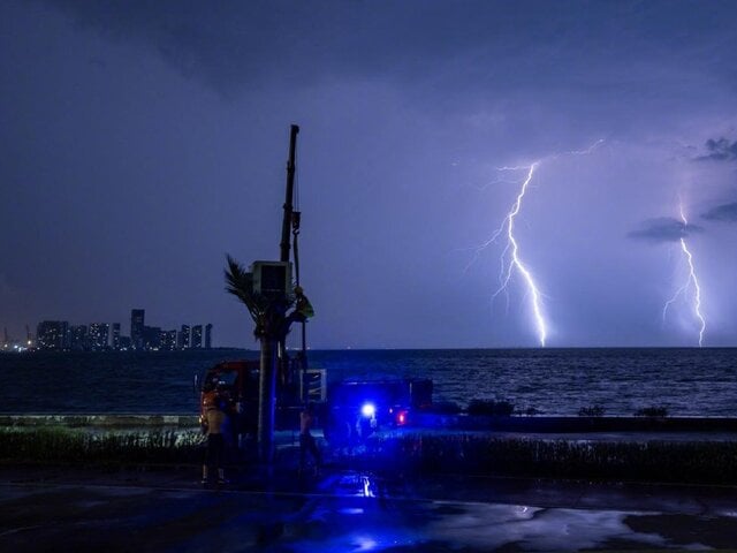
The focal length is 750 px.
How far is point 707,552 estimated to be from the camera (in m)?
8.77

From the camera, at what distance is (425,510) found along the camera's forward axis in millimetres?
11451

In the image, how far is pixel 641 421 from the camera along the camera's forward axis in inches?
965

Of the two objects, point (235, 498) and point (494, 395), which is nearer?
point (235, 498)

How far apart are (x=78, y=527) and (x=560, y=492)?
25.5ft

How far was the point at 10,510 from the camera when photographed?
1176 centimetres

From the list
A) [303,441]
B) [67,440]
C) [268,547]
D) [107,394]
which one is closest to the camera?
[268,547]

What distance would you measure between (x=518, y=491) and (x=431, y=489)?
1534 mm

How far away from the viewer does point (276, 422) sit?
1981cm

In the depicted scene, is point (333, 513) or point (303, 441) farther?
point (303, 441)

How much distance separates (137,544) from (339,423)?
426 inches

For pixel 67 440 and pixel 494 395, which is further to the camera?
pixel 494 395

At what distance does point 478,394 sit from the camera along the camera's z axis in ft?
218

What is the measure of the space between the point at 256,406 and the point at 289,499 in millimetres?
6615

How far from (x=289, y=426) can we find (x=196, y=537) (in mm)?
9779

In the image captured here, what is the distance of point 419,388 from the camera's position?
2286 centimetres

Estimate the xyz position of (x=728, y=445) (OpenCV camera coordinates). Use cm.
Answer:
(738, 347, 1534)

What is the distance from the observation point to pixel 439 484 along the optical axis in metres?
13.8

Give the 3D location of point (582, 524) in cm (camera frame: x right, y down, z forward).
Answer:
(297, 346, 1043)

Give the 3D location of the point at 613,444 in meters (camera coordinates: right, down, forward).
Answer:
(5.03, 3.45, 15.38)

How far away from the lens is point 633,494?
12.7 metres

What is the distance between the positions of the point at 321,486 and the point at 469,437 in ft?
15.5

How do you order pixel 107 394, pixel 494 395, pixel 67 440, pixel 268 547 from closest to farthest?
1. pixel 268 547
2. pixel 67 440
3. pixel 494 395
4. pixel 107 394
